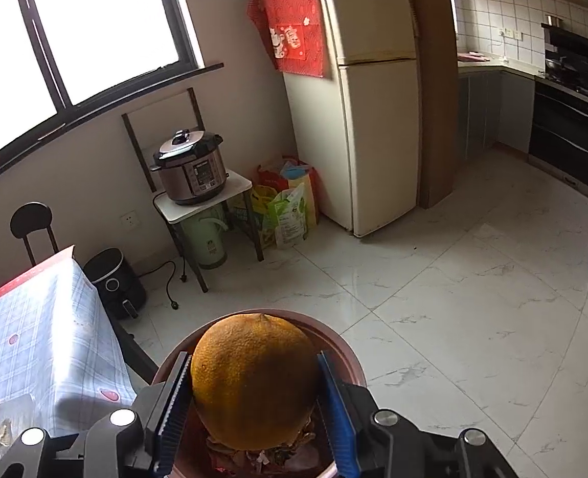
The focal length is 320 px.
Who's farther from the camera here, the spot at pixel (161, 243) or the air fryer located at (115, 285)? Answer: spot at pixel (161, 243)
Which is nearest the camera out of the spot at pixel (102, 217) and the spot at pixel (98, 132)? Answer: spot at pixel (98, 132)
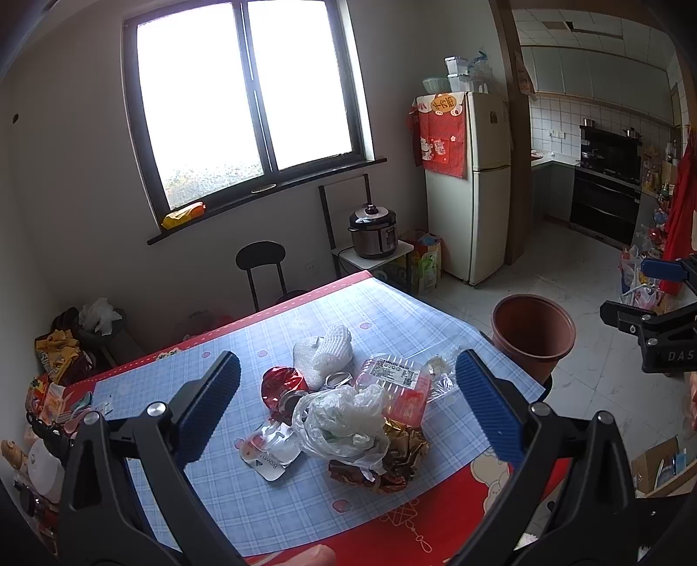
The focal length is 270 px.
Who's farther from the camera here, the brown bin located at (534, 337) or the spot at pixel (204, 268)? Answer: spot at pixel (204, 268)
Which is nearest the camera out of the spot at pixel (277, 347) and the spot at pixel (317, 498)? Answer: spot at pixel (317, 498)
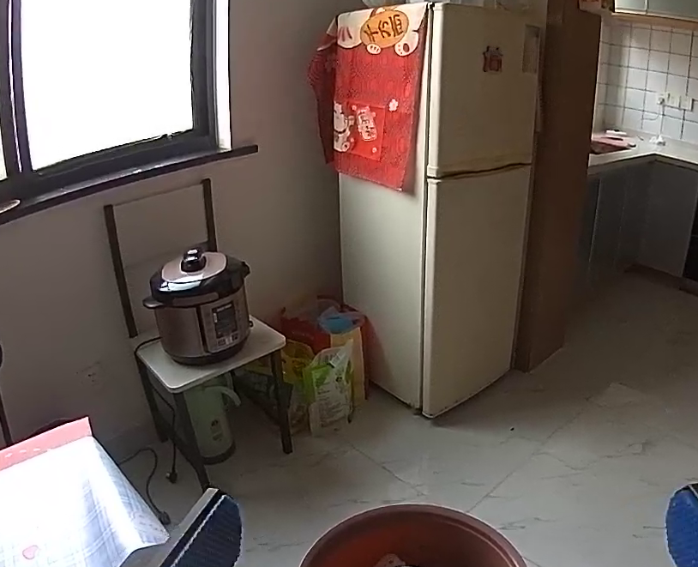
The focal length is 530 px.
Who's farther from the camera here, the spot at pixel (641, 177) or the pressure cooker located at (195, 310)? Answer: spot at pixel (641, 177)
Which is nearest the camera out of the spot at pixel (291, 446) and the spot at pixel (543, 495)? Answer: spot at pixel (543, 495)
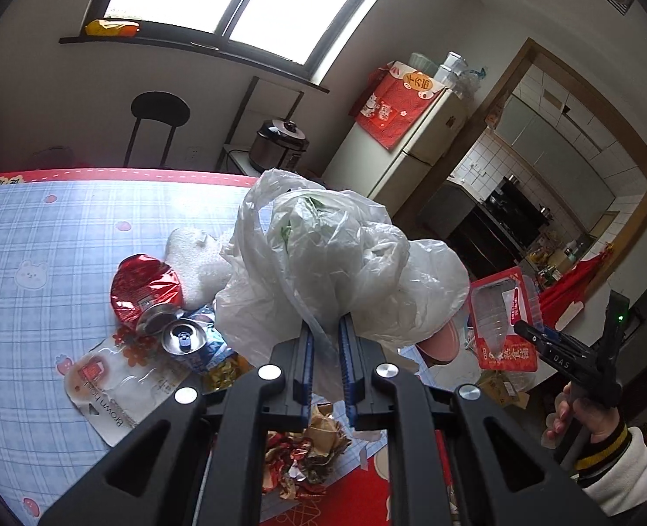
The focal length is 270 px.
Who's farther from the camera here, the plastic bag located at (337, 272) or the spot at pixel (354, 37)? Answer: spot at pixel (354, 37)
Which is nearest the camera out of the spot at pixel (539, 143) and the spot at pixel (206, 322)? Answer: spot at pixel (206, 322)
